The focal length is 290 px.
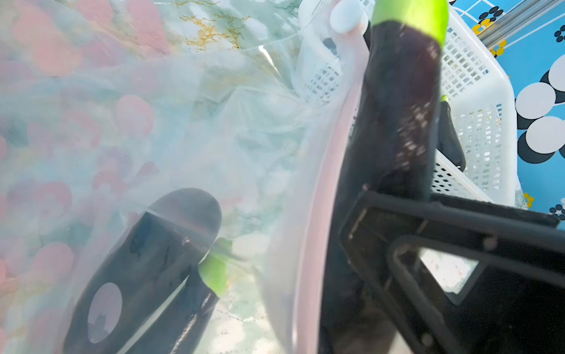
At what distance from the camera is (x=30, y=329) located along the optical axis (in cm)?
20.6

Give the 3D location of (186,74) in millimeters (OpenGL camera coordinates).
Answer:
(-98, 100, -311)

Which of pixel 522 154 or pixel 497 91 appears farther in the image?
pixel 522 154

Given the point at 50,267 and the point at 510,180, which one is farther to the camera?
the point at 510,180

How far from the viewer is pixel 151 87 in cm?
29.4

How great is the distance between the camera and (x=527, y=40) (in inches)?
25.51

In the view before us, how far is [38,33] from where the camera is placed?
0.886 ft

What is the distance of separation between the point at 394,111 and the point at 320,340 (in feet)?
0.24

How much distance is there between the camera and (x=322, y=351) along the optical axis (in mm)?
79

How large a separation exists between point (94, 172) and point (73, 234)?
0.163 ft

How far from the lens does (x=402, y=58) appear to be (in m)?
0.10

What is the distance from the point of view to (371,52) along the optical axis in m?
0.11

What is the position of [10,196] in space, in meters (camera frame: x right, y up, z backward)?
(-0.200, -0.014, -0.231)

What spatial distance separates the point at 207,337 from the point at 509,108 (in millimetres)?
517

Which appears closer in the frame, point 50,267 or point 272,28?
point 50,267

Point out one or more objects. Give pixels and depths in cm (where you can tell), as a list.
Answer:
- zip-top bag (81, 137): 26.2 cm
- pink zipper (320, 213)

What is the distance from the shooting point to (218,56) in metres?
0.34
